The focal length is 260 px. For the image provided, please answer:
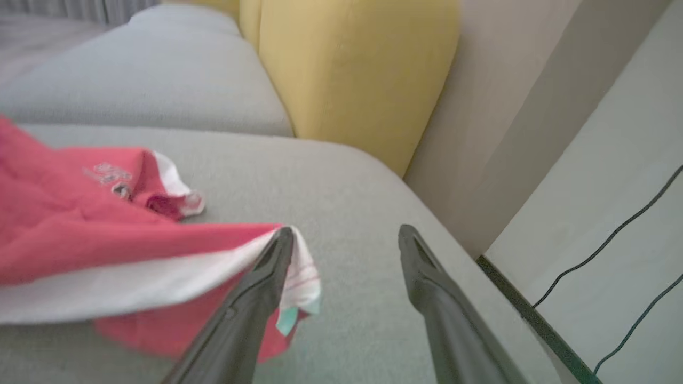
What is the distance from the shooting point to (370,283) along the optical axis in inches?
9.52

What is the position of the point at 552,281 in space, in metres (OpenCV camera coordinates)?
(0.534, 0.172, 0.656)

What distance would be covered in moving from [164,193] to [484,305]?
1.088 feet

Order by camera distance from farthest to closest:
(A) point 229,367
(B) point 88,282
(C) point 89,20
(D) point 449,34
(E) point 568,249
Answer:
(C) point 89,20, (E) point 568,249, (D) point 449,34, (B) point 88,282, (A) point 229,367

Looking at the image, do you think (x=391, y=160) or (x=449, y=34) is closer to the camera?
(x=449, y=34)

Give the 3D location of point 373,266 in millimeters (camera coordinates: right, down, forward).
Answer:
(31, 52, 259)

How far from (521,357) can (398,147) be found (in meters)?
0.532

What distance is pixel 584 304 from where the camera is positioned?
591 mm

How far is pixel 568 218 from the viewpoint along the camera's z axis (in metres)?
0.626

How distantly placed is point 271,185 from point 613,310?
29.29 inches

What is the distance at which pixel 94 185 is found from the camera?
0.579 feet

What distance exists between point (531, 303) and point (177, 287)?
0.850 metres

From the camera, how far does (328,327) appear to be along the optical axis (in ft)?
0.658

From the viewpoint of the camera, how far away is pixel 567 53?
1.460 ft

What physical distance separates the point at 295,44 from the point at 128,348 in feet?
2.419

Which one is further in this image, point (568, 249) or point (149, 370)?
point (568, 249)

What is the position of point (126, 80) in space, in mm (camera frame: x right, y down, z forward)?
(-431, -266, 508)

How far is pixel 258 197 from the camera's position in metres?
0.288

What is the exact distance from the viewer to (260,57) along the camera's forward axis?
1.189 m

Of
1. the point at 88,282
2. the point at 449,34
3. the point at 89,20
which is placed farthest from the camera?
the point at 89,20

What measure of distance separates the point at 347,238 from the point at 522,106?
457 mm

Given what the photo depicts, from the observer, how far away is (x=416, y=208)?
38.3 centimetres

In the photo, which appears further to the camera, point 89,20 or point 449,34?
point 89,20
